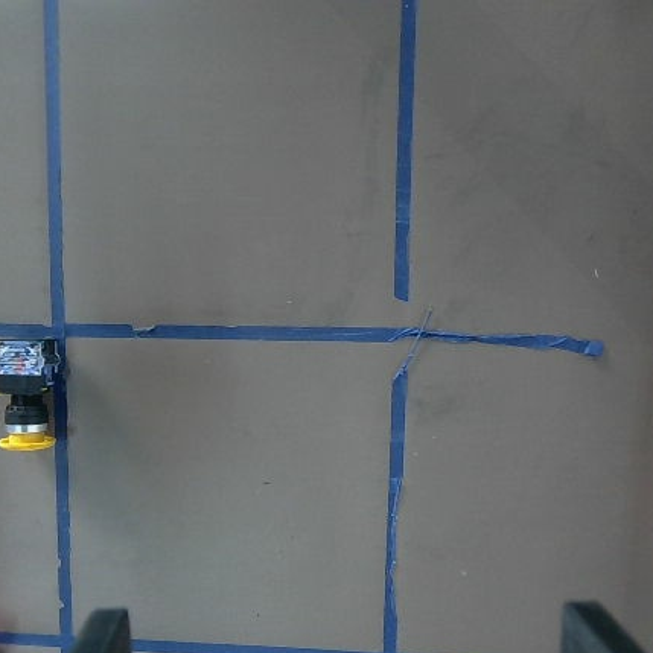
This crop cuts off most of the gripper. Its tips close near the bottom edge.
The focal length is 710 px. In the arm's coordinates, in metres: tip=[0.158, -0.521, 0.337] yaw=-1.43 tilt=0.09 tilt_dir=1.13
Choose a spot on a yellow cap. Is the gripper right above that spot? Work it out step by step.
Yellow cap: pixel (17, 442)
Where the gripper would land: (346, 422)
Offset right in the image ≈ -0.225 m
Offset up in the image ≈ -0.007 m
Image right, in the arm's axes = (cos(yaw), sin(yaw)) = (cos(-1.43), sin(-1.43)) = (0.140, -0.990)
Image up, in the arm's axes = (-sin(yaw), cos(yaw)) = (0.990, 0.140)
Move = offset right × image right + offset up × image up = -0.225 × (0.140, -0.990) + (-0.007) × (0.990, 0.140) = (-0.038, 0.222) m
New position = tip + move = (0.158, -0.521) + (-0.038, 0.222) = (0.120, -0.299) m
Length of the move = √((-0.038)² + 0.222²) = 0.225 m
Lined up (within 0.02 m)? 0.225 ≥ 0.02, so no
